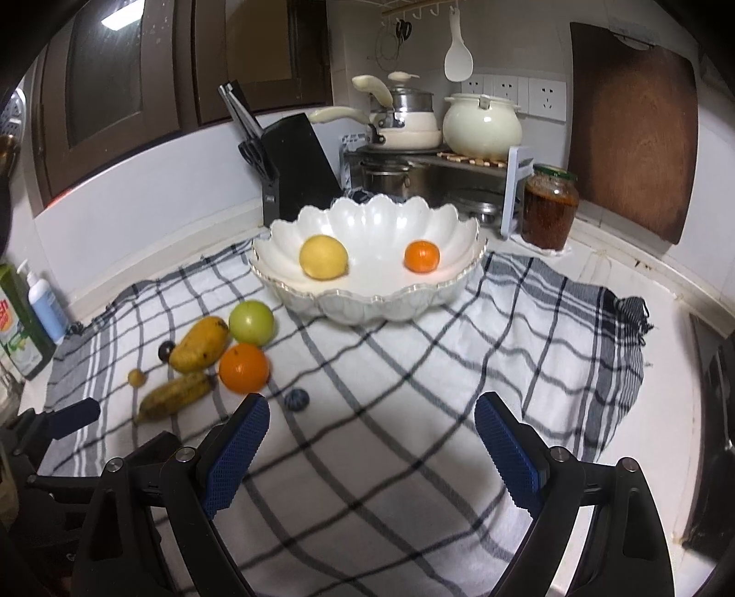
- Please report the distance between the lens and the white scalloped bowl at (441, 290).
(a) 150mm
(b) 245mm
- (b)
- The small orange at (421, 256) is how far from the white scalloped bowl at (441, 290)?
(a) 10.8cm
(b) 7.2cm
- (a)
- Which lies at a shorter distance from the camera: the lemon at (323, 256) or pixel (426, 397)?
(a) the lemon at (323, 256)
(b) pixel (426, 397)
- (b)
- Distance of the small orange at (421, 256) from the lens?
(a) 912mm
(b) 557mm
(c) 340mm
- (c)
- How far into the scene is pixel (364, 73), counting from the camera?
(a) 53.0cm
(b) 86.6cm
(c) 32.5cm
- (a)
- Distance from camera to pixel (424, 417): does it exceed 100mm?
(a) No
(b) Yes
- (b)
